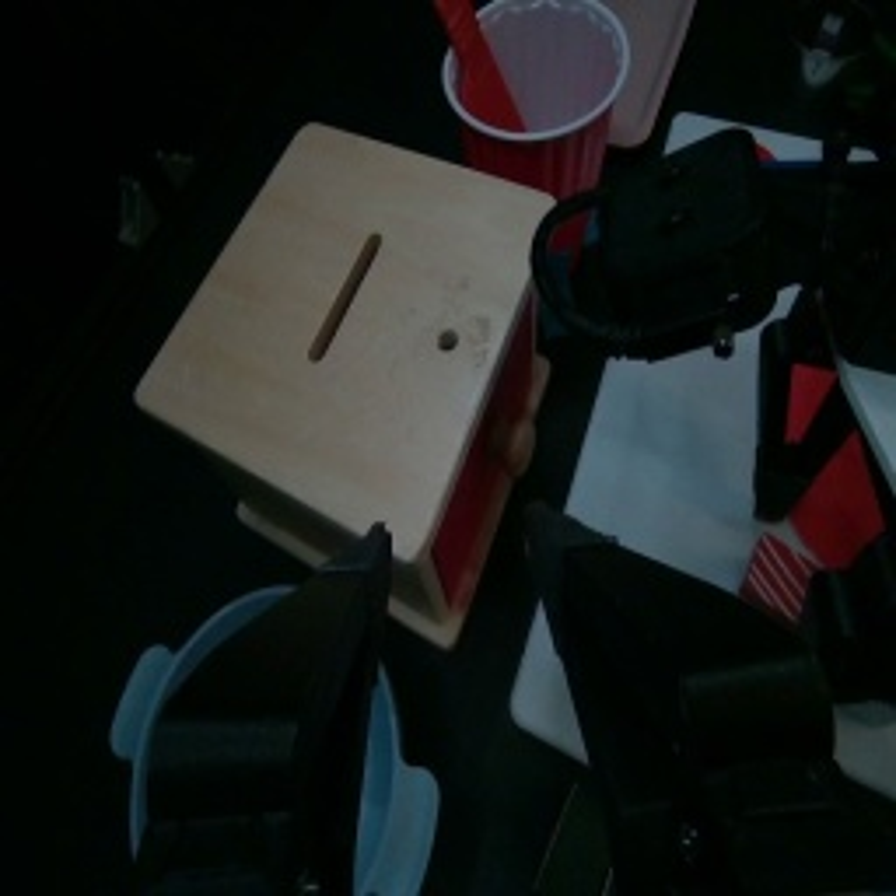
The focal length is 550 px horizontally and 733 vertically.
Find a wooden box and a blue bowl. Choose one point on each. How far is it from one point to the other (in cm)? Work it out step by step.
Wooden box: at (351, 334), depth ≈ 24.6 cm
Blue bowl: at (141, 705), depth ≈ 25.7 cm
Difference across the image ≈ 16.5 cm
Depth difference = 25.7 - 24.6 = 1.1 cm
Total distance = sqrt(difference across the image^2 + depth difference^2) = sqrt(16.5^2 + 1.1^2) = 16.5 cm
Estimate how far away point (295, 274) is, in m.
0.264
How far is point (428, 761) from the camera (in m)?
0.284
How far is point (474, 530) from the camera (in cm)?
29.9
